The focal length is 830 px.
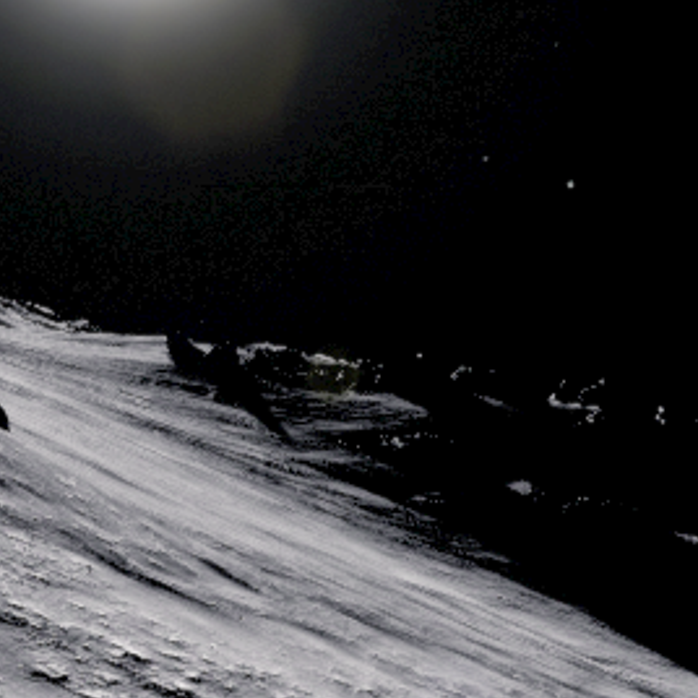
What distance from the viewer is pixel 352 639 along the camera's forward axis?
7.29 metres

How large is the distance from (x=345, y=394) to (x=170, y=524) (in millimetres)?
46005

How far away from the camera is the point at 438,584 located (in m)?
20.7

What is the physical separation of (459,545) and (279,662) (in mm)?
25260

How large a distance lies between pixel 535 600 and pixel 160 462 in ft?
40.3

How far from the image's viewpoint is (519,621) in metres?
20.4

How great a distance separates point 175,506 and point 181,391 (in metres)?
36.0

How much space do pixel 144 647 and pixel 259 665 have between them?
887 mm

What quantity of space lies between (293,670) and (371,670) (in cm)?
148

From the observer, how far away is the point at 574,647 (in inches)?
778

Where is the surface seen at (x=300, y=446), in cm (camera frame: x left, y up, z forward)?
(220, -492, 3911)

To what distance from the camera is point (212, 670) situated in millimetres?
3967

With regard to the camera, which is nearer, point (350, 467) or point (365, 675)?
point (365, 675)

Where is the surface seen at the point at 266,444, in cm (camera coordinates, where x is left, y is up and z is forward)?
(366, -465, 3789)

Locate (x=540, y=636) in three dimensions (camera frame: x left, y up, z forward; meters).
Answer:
(-4.63, -7.00, 18.91)

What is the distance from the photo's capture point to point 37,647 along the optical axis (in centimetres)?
319

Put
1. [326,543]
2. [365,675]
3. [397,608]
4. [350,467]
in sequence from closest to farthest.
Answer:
[365,675] → [397,608] → [326,543] → [350,467]

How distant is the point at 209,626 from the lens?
495 centimetres

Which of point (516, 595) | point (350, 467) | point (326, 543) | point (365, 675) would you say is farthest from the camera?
point (350, 467)

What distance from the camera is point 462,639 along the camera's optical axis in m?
12.0

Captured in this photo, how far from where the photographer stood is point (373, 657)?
6.75 meters

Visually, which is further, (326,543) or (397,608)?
(326,543)

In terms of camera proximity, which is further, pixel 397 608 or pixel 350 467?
pixel 350 467
